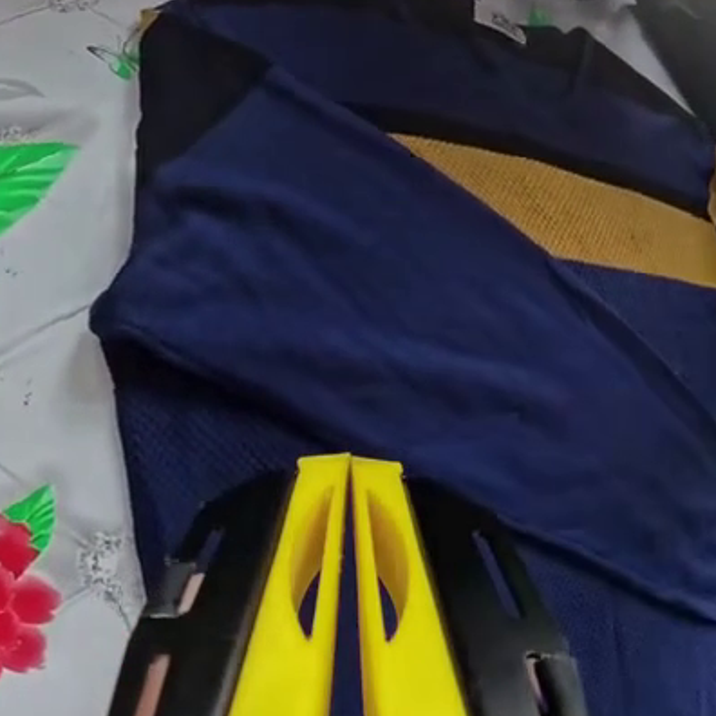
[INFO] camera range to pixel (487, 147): 12 in
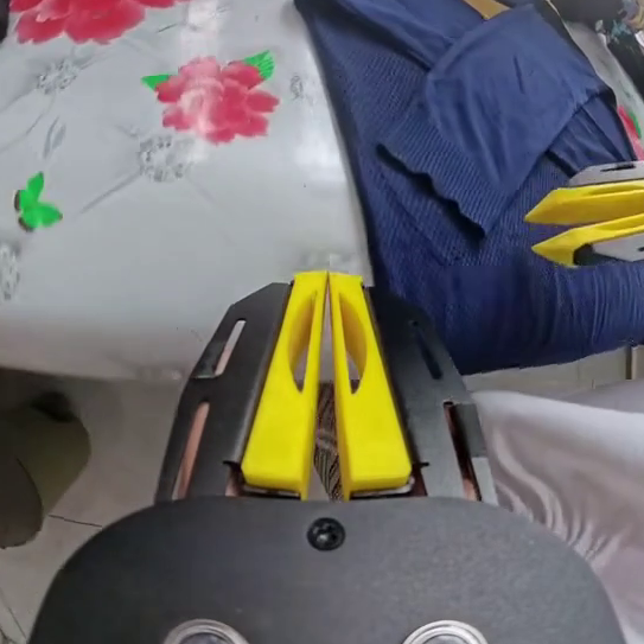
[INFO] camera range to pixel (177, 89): 6 in
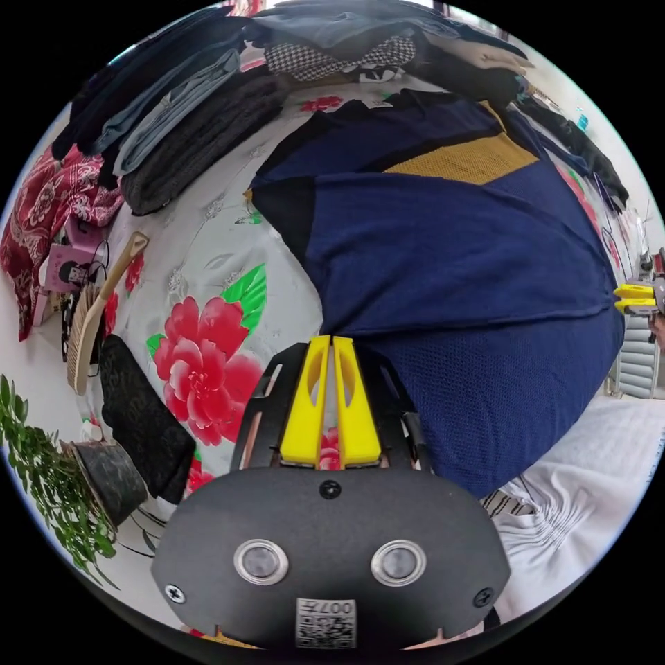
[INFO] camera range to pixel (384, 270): 6 in
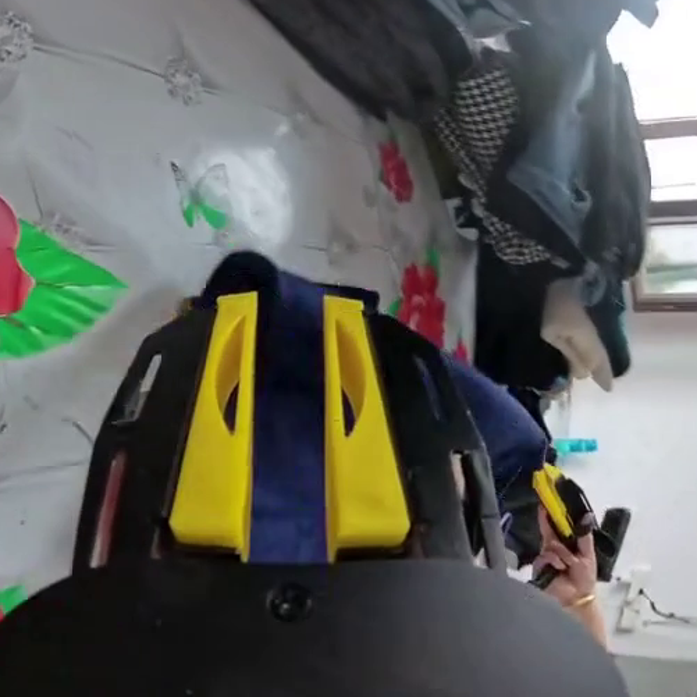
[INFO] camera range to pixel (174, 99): 7 in
